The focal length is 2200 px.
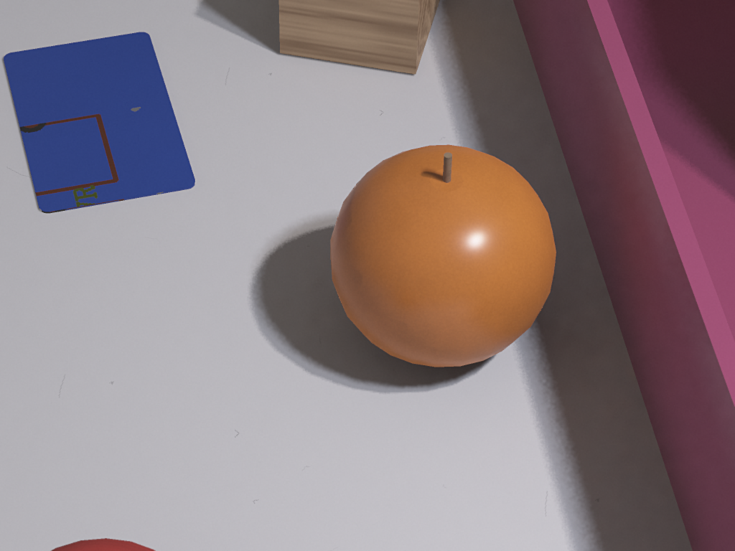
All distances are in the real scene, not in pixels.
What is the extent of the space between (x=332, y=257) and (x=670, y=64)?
0.604 ft

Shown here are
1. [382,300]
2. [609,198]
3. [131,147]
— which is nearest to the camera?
[382,300]

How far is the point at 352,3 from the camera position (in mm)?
777

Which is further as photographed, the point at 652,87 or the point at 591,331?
the point at 652,87

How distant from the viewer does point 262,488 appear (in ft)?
2.169

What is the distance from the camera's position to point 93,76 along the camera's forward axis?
2.595ft

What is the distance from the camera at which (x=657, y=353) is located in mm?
664

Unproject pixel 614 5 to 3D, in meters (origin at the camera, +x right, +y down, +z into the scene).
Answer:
(0.092, -0.101, 0.820)

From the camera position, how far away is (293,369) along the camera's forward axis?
69.4cm

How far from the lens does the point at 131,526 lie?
2.133ft

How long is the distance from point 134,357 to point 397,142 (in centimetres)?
13.3

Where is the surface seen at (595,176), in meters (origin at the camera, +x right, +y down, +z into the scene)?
(0.075, -0.033, 0.721)

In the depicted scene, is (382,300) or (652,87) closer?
(382,300)

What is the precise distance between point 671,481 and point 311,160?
18.1 centimetres

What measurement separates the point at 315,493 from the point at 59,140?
0.181m

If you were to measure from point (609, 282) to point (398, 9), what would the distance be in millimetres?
131

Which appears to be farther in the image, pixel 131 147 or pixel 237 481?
pixel 131 147

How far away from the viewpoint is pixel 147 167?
2.486 feet

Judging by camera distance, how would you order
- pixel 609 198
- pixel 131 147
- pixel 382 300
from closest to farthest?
1. pixel 382 300
2. pixel 609 198
3. pixel 131 147

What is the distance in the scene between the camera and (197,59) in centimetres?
79.9

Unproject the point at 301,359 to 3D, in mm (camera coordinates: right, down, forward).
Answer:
(-21, 27, 697)

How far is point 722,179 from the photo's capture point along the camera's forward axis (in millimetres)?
754

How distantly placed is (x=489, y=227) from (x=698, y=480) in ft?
0.318
